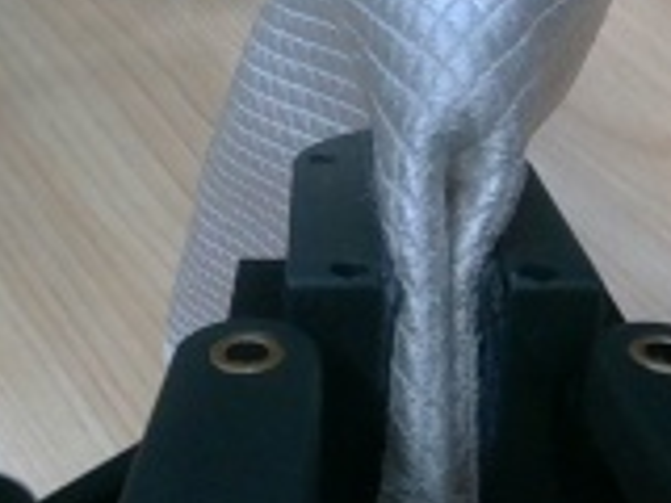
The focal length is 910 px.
Q: Along the viewing direction, how far away is the surface at (438, 387)? No need to be exact. Say it as you would aloud.
A: eighty-one millimetres
Q: How distant is the surface at (115, 207) from the surface at (253, 400)? No need to be exact. Say it as you would aloud.
A: two hundred one millimetres
Q: Estimate the real-world distance between the surface at (492, 228) and the surface at (425, 102). No need to be exact. Say it as you would aloud.
A: thirteen millimetres
Q: Find the real distance, not the image one, between the surface at (438, 387) and the surface at (207, 383). No need to be exact. Say it as you would aloud.
A: twenty-two millimetres
Q: Does the camera see the surface at (513, 295) from a shorter distance than the surface at (115, 207)? Reply YES or NO.
A: YES
